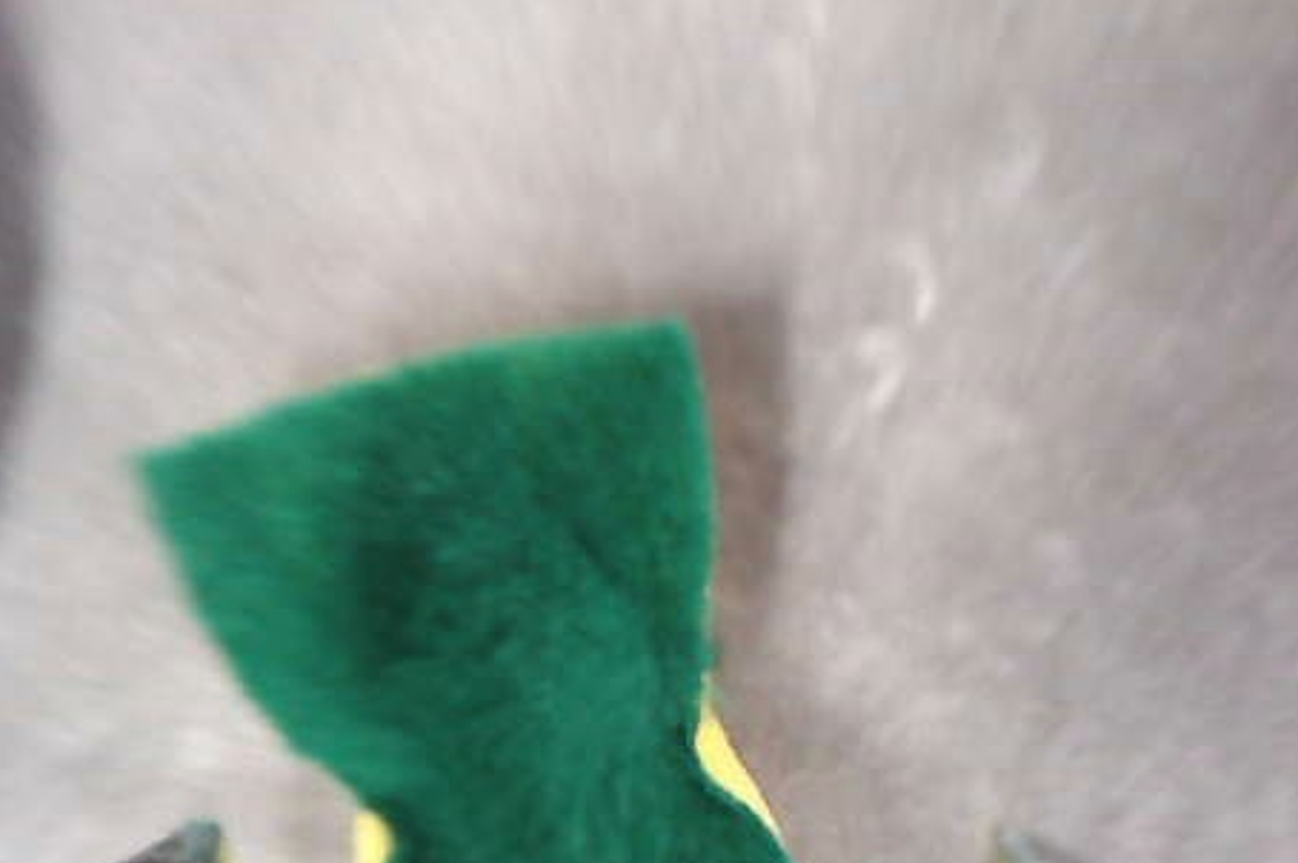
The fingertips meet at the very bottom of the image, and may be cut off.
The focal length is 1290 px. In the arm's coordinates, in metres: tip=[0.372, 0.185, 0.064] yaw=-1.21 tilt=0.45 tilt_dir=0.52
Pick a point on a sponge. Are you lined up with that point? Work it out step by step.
Sponge: pixel (533, 784)
Where the gripper would land: (617, 836)
Gap right in the picture ≈ -0.011 m
Gap up in the picture ≈ 0.006 m
Picture right, in the arm's axes = (cos(yaw), sin(yaw)) = (cos(-1.21), sin(-1.21)) = (0.353, -0.936)
Picture up, in the arm's axes = (-sin(yaw), cos(yaw)) = (0.936, 0.353)
Move = gap right × picture right + gap up × picture up = -0.011 × (0.353, -0.936) + 0.006 × (0.936, 0.353) = (0.002, 0.012) m
Goal = tip + move = (0.372, 0.185) + (0.002, 0.012) = (0.374, 0.197) m
Length of the move = √(0.002² + 0.012²) = 0.012 m
Lined up (within 0.02 m)? 0.012 < 0.02, so yes
